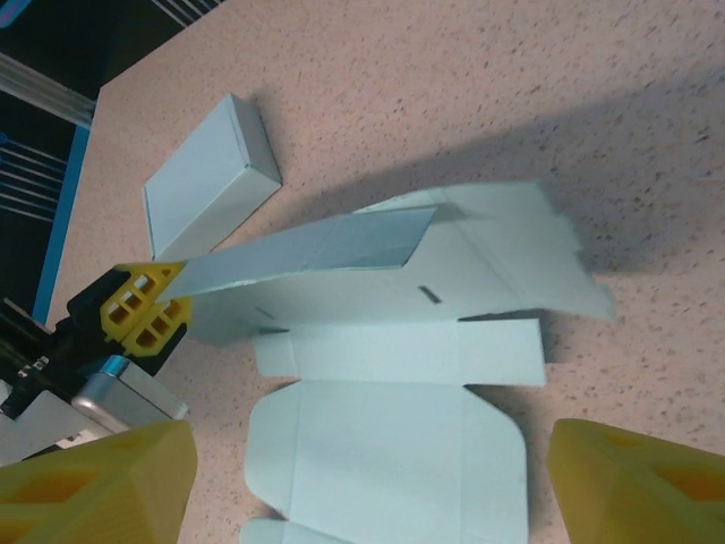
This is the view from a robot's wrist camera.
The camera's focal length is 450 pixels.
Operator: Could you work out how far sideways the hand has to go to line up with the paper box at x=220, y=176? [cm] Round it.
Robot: left: 13 centimetres
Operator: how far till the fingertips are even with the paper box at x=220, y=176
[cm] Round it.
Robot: approximately 33 centimetres
